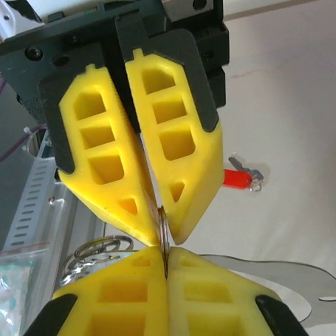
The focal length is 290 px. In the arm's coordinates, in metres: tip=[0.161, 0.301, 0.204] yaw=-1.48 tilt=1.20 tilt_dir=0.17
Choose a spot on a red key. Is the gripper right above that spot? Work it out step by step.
Red key: at (237, 178)
Going straight down, the gripper lands at: (166, 262)
Error right in the image: about 0.047 m
Error up in the image: about 0.167 m
Image right, in the arm's axes = (cos(yaw), sin(yaw)) = (cos(-1.48), sin(-1.48)) = (0.091, -0.996)
Image up, in the arm's axes = (-sin(yaw), cos(yaw)) = (0.996, 0.091)
Move = error right * image right + error up * image up = 0.047 * (0.091, -0.996) + 0.167 * (0.996, 0.091) = (0.171, -0.032) m
New position = tip + move = (0.161, 0.301) + (0.171, -0.032) = (0.332, 0.269) m
Distance to move = sqrt(0.171^2 + (-0.032)^2) = 0.174 m
Lined up (within 0.02 m)? 0.174 >= 0.02, so no
